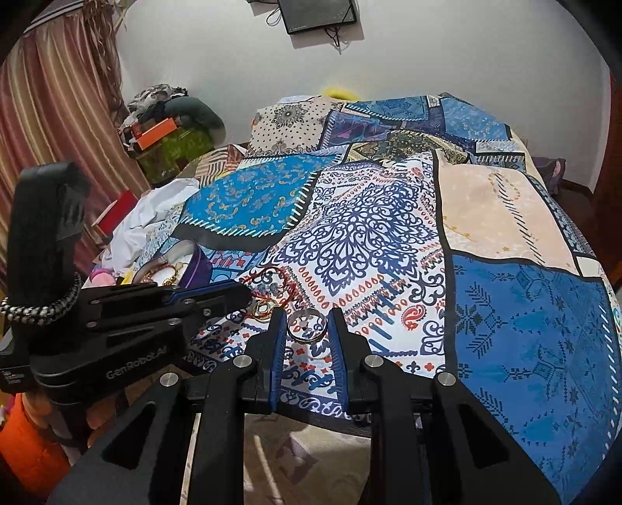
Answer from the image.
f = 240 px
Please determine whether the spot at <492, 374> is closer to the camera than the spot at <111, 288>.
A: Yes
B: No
A
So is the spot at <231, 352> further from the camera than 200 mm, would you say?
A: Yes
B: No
B
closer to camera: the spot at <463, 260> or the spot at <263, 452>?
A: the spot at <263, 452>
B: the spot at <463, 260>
A
